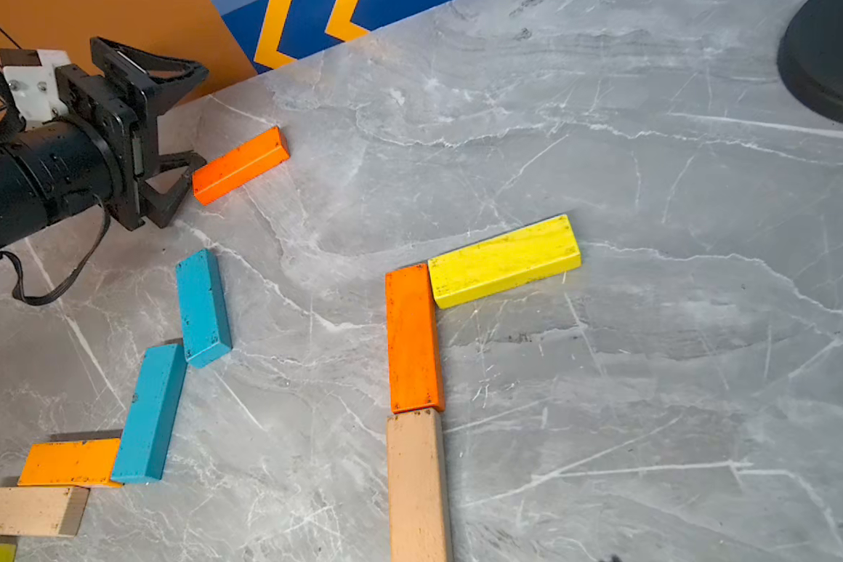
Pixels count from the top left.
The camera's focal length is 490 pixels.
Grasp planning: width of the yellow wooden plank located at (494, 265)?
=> 3.2 centimetres.
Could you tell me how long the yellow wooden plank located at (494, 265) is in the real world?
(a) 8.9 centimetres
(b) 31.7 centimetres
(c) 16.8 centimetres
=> a
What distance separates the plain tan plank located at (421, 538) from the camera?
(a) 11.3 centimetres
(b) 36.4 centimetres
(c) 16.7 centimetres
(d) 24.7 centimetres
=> d
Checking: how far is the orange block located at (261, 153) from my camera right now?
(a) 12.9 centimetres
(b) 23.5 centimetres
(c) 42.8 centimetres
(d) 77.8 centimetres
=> c
